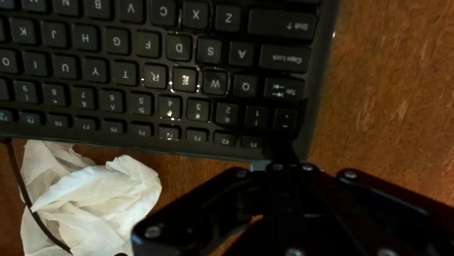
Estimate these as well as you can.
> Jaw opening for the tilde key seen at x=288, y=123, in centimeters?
1.4 centimeters.
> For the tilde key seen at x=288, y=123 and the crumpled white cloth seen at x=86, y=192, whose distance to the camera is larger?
The crumpled white cloth.
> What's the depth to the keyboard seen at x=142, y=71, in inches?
6.4 inches.
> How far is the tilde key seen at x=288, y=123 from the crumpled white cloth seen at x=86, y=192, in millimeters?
163 millimeters.
